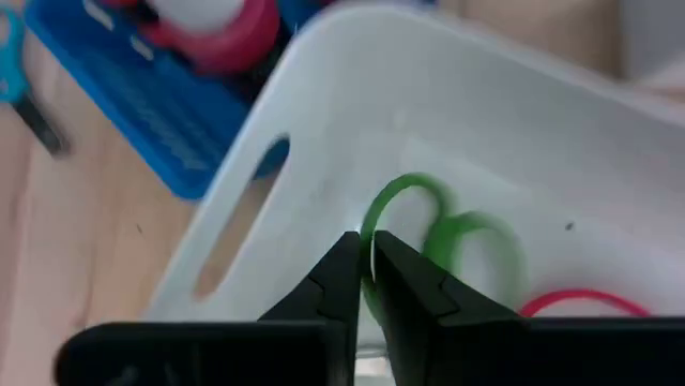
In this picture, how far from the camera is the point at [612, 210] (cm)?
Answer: 13.3cm
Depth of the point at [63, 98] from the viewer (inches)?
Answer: 7.7in
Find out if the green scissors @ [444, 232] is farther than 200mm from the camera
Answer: Nope
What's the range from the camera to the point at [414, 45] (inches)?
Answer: 3.8in
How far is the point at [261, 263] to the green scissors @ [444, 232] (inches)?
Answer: 3.2in
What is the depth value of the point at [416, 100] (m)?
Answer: 0.130m
